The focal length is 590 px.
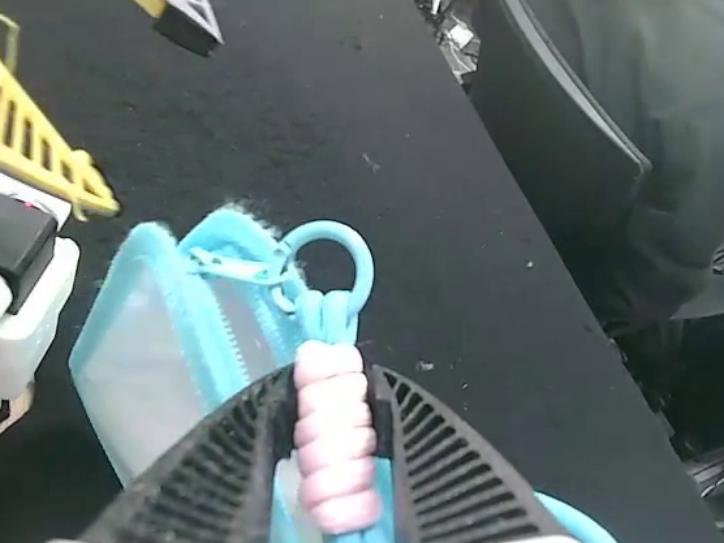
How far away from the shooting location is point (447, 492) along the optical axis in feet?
0.298

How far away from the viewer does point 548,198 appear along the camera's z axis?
32.85 inches

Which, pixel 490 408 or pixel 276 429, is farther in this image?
pixel 490 408

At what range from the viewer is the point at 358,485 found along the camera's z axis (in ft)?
0.377

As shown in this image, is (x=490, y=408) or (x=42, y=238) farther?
(x=490, y=408)

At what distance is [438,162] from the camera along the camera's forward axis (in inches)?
22.91

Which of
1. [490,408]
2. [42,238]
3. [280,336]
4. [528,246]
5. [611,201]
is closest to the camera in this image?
[280,336]

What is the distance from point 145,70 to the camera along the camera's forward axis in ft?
1.521

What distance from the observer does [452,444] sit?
101 millimetres

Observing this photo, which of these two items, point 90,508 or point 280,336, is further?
point 90,508

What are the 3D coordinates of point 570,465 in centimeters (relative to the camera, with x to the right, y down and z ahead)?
(16.1, 14.9, 45.3)

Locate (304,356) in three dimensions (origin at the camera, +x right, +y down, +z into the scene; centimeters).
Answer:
(-1.3, 1.9, 12.9)

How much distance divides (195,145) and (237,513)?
0.398 meters

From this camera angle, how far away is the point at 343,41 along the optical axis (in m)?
0.616

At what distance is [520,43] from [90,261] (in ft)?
2.102

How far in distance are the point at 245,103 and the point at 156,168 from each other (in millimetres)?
114

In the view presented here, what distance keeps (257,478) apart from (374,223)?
0.407m

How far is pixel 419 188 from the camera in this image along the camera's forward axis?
0.547 metres

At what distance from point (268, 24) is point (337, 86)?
0.291 ft

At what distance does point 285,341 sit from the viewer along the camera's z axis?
159 mm

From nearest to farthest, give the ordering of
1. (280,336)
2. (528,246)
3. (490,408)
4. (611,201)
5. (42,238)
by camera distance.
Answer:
(280,336), (42,238), (490,408), (528,246), (611,201)

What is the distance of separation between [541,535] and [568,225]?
0.807 m

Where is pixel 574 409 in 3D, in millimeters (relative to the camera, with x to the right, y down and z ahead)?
(176, 114, 488)
